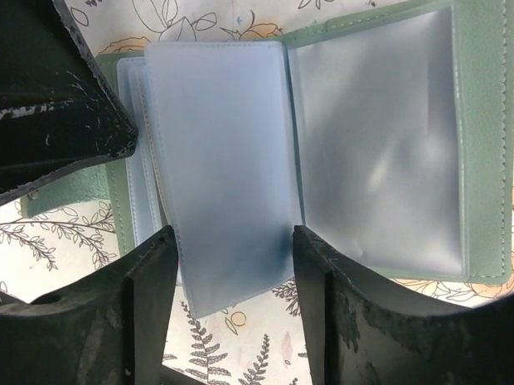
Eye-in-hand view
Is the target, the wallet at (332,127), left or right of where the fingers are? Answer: Right.
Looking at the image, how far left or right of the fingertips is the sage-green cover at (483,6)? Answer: 8 centimeters to the right.
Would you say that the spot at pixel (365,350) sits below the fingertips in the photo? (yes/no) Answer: Yes.
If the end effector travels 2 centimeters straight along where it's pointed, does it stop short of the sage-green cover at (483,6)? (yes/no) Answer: Yes.
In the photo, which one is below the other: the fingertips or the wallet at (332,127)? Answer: The fingertips.
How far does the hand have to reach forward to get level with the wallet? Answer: 3 centimeters.
